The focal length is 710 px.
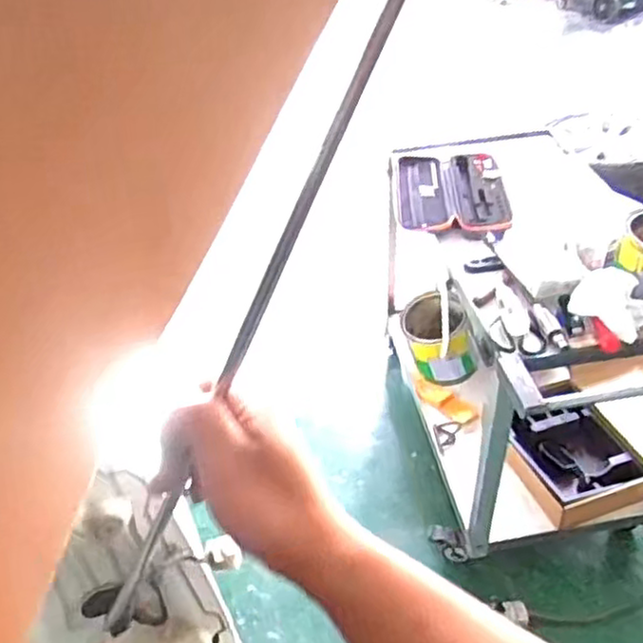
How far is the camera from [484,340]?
133.5 cm

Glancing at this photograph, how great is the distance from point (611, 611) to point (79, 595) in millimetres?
1399

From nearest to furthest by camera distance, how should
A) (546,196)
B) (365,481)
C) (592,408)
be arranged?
(546,196) → (592,408) → (365,481)

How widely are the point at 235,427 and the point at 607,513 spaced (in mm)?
1532

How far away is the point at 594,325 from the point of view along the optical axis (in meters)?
1.286

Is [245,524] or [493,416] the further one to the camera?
[493,416]

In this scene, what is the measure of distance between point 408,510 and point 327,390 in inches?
16.64

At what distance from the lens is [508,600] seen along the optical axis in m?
1.661

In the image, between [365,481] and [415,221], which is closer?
[415,221]

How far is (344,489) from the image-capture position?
6.297 feet

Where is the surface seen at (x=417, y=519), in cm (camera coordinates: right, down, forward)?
(24.1, 49.6, 178.3)

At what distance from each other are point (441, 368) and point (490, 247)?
0.279 m

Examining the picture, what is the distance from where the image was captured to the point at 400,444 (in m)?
2.009

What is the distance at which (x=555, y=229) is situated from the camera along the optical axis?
1488mm

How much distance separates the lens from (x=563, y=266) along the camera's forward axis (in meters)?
1.425

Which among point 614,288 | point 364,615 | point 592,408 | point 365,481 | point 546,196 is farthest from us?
point 365,481

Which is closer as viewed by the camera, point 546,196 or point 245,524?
point 245,524

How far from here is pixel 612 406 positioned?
177.2 centimetres

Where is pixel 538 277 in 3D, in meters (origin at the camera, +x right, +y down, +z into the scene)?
(0.432, -0.087, 1.417)

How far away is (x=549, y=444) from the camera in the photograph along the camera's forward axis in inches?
70.34

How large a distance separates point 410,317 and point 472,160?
1.523 ft

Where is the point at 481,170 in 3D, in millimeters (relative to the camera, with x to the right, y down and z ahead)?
(391, -370, 1749)

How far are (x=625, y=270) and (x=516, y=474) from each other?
59.4cm
